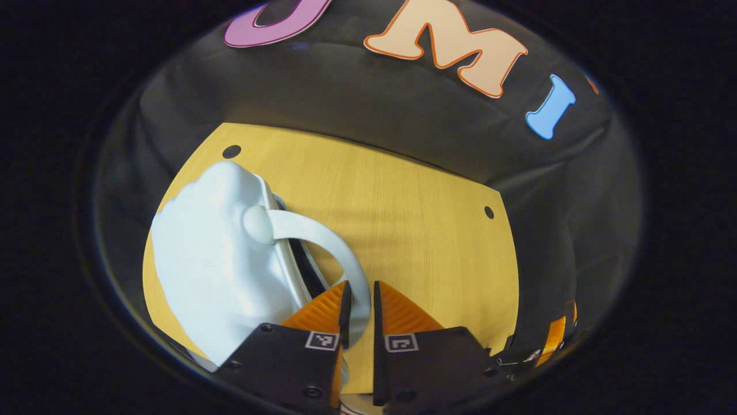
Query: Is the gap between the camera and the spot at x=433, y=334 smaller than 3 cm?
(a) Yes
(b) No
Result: (b)
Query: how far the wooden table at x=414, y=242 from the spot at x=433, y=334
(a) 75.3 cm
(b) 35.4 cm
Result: (b)
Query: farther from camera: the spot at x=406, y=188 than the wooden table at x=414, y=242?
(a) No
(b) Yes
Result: (b)
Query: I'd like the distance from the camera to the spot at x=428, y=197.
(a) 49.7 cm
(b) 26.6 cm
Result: (a)
